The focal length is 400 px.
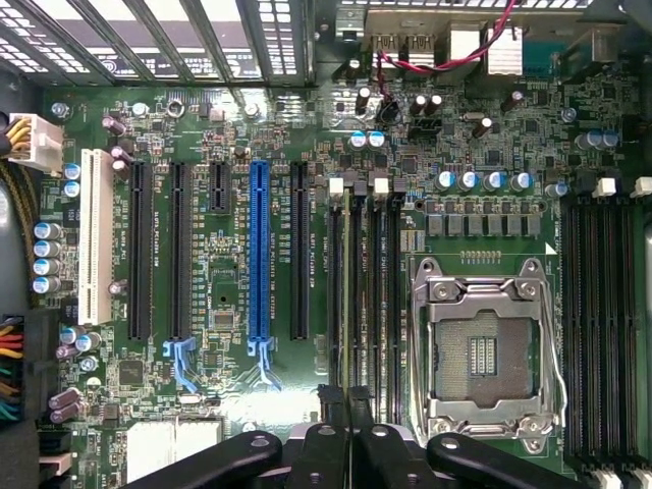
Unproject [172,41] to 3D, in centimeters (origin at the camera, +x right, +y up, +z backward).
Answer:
(-6.6, 8.9, -17.1)

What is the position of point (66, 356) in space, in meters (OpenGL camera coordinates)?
(-0.127, -0.052, -0.195)

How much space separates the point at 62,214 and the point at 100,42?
8.8 centimetres

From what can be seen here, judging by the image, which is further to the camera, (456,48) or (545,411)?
(545,411)

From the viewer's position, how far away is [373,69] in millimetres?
204

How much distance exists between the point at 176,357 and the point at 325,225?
9.8 centimetres

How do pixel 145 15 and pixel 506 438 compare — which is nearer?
pixel 145 15

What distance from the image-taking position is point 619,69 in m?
0.219

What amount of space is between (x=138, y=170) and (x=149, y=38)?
64mm

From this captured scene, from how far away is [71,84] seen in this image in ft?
0.683

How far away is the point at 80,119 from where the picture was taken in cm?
21.0

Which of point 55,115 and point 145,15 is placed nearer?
point 145,15

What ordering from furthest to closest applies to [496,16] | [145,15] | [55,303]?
1. [55,303]
2. [496,16]
3. [145,15]

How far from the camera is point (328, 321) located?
0.208 m

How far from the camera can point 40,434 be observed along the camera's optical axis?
0.202 meters

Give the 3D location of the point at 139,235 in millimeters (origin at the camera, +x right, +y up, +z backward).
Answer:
(-95, 7, -204)

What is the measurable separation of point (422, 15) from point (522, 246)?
0.126 meters

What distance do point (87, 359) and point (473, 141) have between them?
232 mm

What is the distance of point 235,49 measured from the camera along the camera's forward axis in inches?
7.01

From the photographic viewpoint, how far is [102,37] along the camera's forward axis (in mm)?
168

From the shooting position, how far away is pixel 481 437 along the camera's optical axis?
205 millimetres

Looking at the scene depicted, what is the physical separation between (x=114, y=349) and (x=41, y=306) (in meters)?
0.044

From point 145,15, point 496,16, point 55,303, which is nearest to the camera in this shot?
point 145,15
